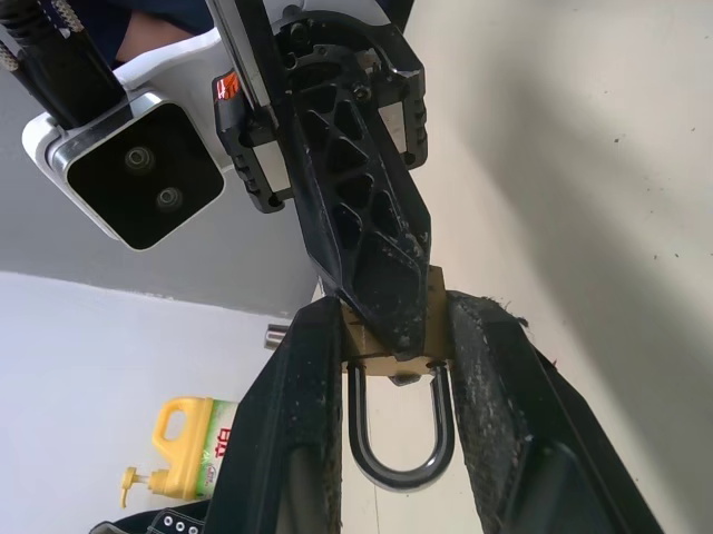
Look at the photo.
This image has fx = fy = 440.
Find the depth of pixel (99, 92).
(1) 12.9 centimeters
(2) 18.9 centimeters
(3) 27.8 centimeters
(1)

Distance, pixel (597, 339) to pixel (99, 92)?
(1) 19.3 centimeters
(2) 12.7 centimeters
(1)

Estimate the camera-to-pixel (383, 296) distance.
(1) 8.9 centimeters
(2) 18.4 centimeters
(1)

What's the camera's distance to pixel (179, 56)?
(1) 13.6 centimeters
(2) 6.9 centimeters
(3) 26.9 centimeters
(1)

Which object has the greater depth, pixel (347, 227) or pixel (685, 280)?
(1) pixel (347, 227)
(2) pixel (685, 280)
(2)

